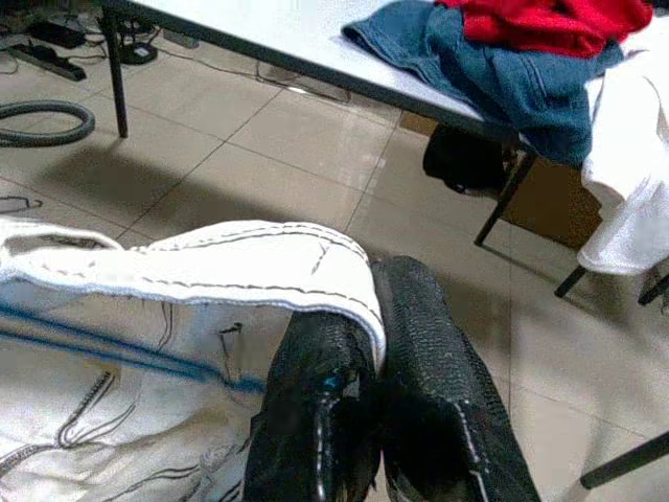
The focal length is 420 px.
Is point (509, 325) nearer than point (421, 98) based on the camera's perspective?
No

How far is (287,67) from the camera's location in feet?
1.489

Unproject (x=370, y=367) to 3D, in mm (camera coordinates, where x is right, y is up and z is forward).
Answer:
(5, -18, 62)

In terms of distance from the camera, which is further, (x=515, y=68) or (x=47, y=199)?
(x=47, y=199)

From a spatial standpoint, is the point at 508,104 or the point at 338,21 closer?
the point at 508,104

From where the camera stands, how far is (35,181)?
3.809 feet

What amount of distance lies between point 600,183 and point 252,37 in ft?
1.249

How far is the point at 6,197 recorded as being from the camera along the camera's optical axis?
1.104m

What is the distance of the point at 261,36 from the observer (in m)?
0.460

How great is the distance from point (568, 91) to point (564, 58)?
3.9 cm

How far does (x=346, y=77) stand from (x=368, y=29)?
0.104 metres

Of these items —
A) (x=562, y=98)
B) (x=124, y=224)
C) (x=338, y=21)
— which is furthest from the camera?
(x=124, y=224)

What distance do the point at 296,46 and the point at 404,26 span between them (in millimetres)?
155

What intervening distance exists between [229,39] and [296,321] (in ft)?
1.527

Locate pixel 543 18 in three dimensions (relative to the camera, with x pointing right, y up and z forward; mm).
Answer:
(209, 228, 417)

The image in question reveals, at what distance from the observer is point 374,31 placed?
1.627 feet

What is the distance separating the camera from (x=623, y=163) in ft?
1.278

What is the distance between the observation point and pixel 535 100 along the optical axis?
0.380 metres

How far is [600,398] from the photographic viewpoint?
1024mm

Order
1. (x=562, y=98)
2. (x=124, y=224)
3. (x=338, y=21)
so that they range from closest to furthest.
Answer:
(x=562, y=98) < (x=338, y=21) < (x=124, y=224)

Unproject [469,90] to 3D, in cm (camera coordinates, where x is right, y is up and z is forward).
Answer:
(13.9, 15.9, 42.8)

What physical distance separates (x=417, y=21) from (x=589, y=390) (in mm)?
973

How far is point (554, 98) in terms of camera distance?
14.86 inches
